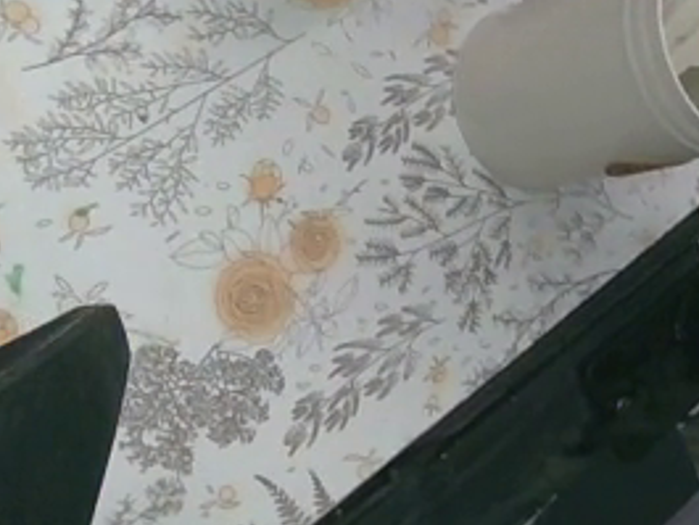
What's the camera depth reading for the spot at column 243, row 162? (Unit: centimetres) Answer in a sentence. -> From where the picture was taken, the spot at column 243, row 162 is about 49.9 cm away.
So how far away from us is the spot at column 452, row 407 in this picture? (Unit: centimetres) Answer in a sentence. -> From where the picture was taken, the spot at column 452, row 407 is about 54.9 cm away.
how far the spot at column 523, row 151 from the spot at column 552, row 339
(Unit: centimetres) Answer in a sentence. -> The vector from the spot at column 523, row 151 to the spot at column 552, row 339 has a length of 11.6 cm.
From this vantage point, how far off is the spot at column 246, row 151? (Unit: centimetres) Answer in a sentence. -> The camera sees the spot at column 246, row 151 at a depth of 50.0 cm.
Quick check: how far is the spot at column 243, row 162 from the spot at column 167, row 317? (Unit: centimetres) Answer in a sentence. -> The spot at column 243, row 162 and the spot at column 167, row 317 sit about 8.2 cm from each other.
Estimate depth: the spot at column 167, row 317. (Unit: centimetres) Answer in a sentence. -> In camera coordinates, the spot at column 167, row 317 has a depth of 47.6 cm.
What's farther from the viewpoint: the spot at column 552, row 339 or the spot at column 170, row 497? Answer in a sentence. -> Measured from the camera, the farther of the spot at column 552, row 339 and the spot at column 170, row 497 is the spot at column 552, row 339.
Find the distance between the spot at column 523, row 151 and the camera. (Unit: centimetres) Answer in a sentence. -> The camera is separated from the spot at column 523, row 151 by 53.5 cm.
